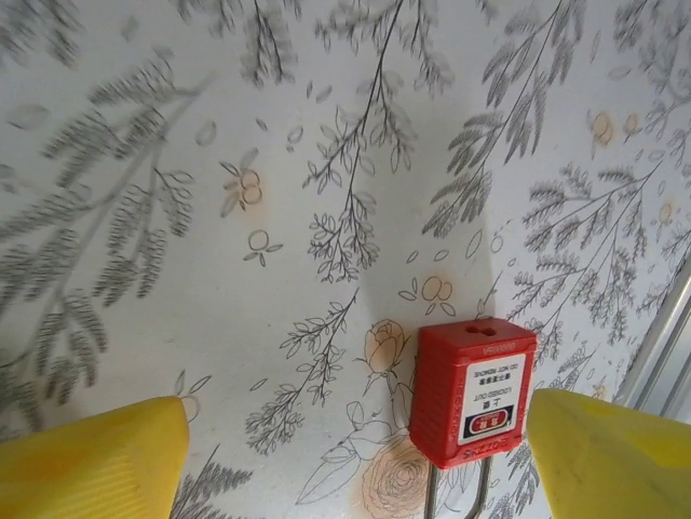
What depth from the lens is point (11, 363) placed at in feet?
0.320

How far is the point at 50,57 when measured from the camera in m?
0.089

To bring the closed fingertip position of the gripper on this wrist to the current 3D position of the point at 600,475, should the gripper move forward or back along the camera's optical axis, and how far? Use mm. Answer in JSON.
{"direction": "back", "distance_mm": 26}

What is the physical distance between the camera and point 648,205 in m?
0.197

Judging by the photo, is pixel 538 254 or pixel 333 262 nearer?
pixel 333 262

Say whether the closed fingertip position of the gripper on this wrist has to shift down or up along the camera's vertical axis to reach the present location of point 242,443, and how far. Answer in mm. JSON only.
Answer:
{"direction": "down", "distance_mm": 22}

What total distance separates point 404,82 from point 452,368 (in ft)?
0.298

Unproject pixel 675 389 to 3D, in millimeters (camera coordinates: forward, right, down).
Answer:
(248, 194, 77)

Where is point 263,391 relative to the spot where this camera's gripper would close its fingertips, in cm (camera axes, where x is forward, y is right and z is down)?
(3.4, -2.8, 0.6)

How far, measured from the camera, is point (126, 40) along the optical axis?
0.095m

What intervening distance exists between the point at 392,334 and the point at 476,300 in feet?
0.124

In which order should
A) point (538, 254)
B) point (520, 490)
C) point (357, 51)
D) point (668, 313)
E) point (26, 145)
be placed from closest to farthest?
point (26, 145) → point (357, 51) → point (538, 254) → point (520, 490) → point (668, 313)

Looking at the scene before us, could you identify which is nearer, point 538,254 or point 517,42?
point 517,42

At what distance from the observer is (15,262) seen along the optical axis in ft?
0.308

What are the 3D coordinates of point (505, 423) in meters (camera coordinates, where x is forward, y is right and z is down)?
(0.151, 0.057, 0.059)

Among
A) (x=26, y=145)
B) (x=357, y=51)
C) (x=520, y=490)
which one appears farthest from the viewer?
(x=520, y=490)

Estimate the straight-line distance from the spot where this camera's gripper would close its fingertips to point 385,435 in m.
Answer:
0.067

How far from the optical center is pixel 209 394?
120 mm

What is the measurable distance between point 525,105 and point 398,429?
4.99 inches

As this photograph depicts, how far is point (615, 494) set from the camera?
65mm

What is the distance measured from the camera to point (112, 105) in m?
0.096

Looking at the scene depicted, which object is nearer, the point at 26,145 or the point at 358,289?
the point at 26,145

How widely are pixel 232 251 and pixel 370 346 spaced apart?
0.187 ft

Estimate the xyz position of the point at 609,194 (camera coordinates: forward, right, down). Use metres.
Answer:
(0.182, 0.114, -0.029)

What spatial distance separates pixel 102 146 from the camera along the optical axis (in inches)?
3.80

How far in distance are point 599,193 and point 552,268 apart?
0.039 meters

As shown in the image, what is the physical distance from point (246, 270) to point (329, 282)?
2.6 cm
